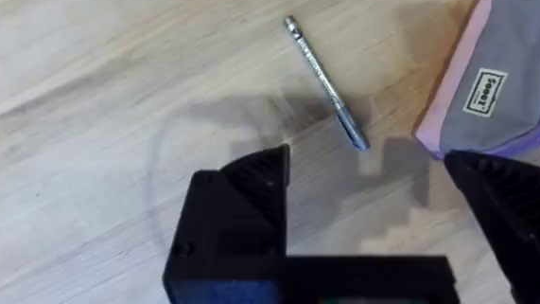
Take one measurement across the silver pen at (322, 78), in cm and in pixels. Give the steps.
Physical span ≈ 14.2 cm
Edge pixels: (286, 17), (365, 150)
Apparent span = √((365 - 286)² + (150 - 17)²) = 155 px
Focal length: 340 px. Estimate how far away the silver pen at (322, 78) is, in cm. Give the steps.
Depth = focal length × physical span / apparent span = 340 × 14.2 / 155 = 31.1 cm
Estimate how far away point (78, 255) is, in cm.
30.8
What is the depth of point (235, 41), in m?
0.322
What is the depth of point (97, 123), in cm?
31.2
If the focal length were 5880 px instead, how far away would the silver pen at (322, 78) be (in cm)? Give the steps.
Depth = focal length × physical span / apparent span = 5880 × 14.2 / 155 = 538.7 cm
